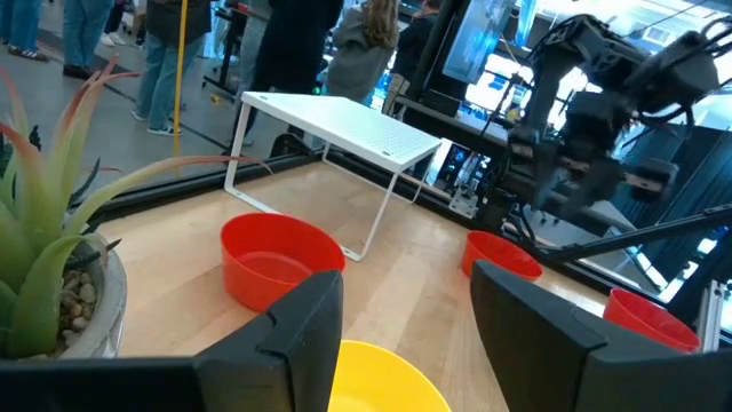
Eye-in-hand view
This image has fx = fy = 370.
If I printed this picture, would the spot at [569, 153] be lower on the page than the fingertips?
no
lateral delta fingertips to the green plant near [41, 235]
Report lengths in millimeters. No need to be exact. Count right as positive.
-157
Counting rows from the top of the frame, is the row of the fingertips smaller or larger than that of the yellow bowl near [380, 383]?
smaller
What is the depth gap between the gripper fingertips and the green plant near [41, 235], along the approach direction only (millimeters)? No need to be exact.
54
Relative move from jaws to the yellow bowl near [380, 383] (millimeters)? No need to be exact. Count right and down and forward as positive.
[-2, +153, +110]
